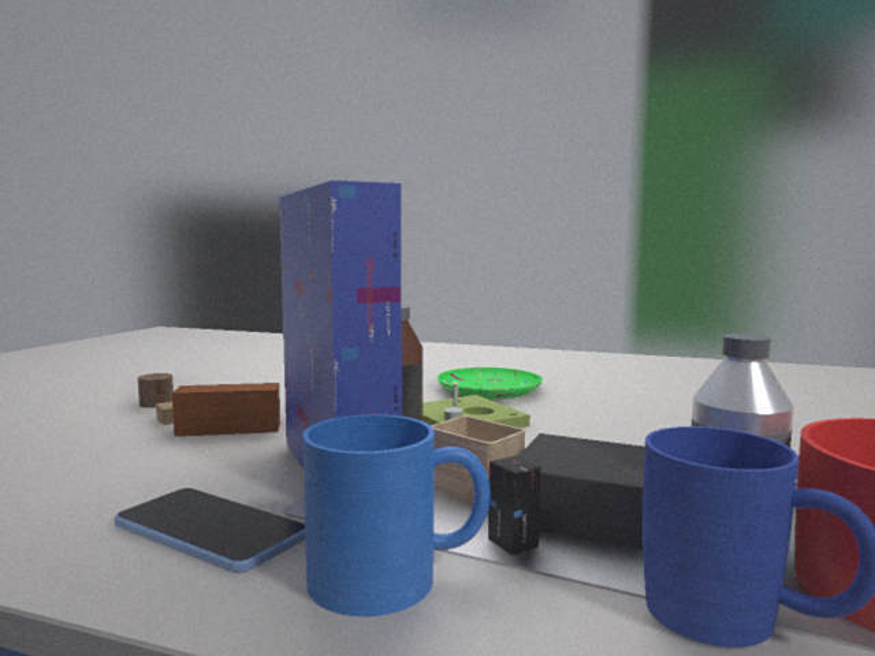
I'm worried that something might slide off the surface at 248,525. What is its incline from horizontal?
0 degrees
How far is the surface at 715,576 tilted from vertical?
3 degrees
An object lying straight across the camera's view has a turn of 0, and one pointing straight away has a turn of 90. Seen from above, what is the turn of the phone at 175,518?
32 degrees
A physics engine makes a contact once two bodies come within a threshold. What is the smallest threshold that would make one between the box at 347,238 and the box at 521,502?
86 mm
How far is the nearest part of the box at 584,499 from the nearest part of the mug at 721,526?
36 mm
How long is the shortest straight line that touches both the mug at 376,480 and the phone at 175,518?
33 mm
